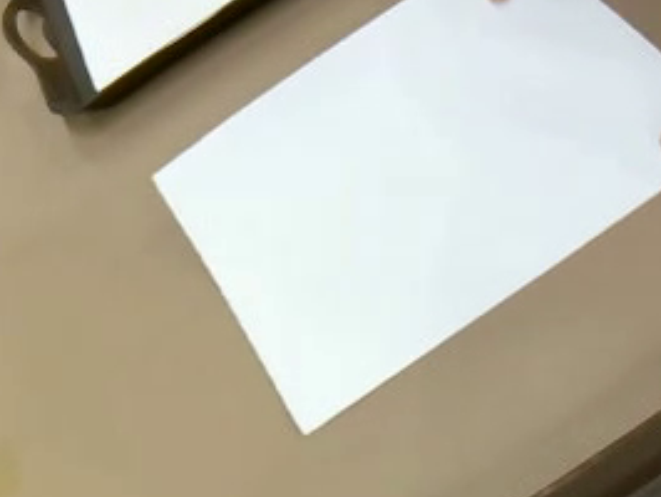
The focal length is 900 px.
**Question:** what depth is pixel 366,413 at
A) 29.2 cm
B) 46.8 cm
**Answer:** B)

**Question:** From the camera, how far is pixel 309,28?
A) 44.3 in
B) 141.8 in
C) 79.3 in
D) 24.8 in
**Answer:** D)

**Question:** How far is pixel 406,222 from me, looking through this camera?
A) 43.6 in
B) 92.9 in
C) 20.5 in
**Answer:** C)

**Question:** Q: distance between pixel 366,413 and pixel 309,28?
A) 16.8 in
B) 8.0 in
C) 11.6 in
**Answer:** C)

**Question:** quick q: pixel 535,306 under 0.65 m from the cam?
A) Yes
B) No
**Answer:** A)

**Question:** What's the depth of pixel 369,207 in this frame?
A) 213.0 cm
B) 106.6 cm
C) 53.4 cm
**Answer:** C)

